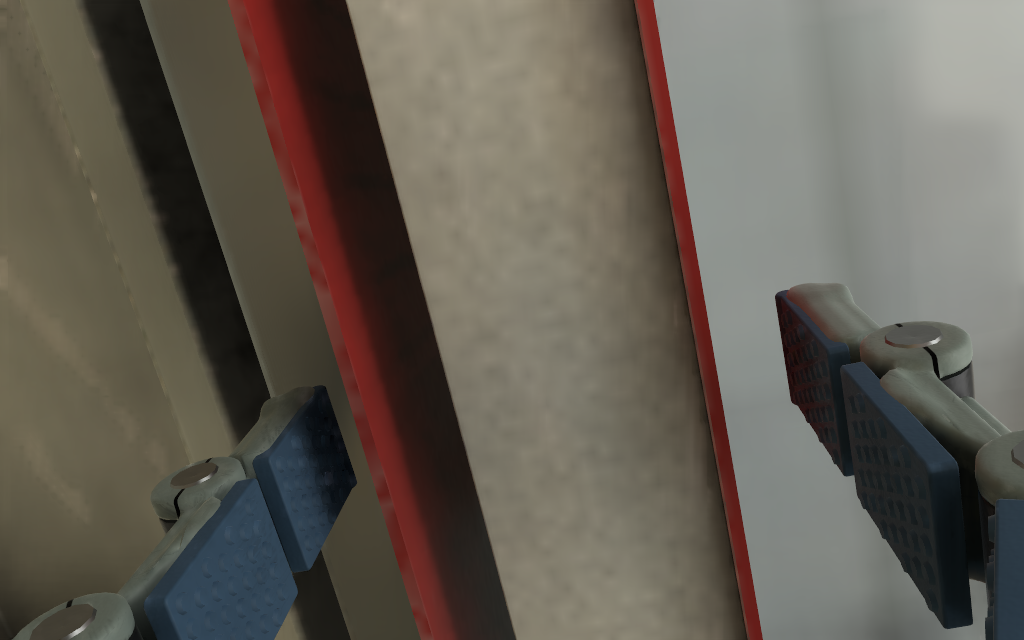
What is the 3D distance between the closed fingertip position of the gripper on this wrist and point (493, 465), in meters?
0.014

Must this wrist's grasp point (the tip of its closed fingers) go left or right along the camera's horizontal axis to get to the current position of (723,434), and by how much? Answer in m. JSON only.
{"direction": "right", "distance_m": 0.030}

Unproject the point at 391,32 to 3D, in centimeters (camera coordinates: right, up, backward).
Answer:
(-2.0, 4.8, -14.7)

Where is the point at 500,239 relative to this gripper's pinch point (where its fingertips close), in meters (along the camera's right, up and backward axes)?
(-0.010, 0.034, 0.013)

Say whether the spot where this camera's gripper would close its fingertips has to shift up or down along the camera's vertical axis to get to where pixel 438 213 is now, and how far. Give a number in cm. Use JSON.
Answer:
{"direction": "up", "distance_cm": 3.9}

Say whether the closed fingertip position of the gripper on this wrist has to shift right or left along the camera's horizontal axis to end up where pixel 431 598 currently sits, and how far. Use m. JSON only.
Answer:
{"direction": "left", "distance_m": 0.025}

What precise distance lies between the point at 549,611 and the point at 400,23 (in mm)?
117

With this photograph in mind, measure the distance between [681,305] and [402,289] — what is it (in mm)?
78

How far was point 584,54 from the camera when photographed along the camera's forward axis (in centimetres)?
14.5

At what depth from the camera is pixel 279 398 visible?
181 mm

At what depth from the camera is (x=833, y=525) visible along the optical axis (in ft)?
3.359

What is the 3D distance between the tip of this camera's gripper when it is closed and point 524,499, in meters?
0.016

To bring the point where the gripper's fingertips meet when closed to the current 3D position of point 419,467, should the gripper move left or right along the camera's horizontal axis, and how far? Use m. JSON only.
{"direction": "left", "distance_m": 0.028}

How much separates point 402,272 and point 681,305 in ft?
0.268

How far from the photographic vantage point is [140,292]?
25.6cm

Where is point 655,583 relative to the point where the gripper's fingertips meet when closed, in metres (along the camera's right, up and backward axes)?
(0.021, -0.033, -0.006)

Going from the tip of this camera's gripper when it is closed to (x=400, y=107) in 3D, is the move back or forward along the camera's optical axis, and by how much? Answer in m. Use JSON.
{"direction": "back", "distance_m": 0.018}

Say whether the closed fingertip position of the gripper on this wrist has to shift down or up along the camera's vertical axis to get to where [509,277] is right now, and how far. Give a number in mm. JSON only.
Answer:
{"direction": "up", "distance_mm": 28}

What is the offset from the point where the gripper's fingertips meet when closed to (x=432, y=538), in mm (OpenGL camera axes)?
(-25, -28, -21)

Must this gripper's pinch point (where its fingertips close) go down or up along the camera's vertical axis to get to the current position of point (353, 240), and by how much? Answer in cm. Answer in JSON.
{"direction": "up", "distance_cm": 3.6}
